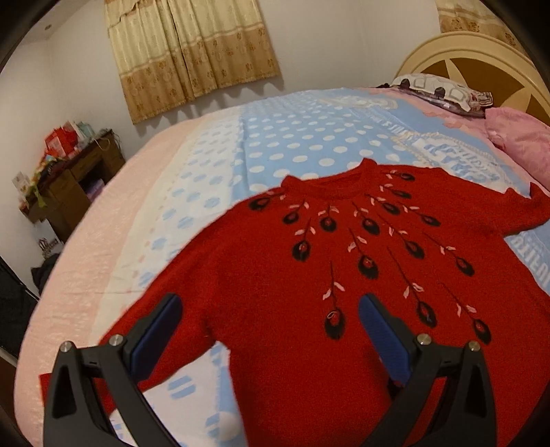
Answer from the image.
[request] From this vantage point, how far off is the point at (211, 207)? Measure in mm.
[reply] ~344 mm
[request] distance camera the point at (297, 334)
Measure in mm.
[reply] ~165 mm
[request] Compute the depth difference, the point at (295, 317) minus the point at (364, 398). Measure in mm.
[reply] ~68 mm
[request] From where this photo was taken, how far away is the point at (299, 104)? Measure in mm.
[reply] ~762 mm
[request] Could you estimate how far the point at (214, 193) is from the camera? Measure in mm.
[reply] ~374 mm
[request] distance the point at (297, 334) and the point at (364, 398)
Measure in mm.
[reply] ~82 mm
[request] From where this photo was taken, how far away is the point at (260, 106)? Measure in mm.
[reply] ~880 mm
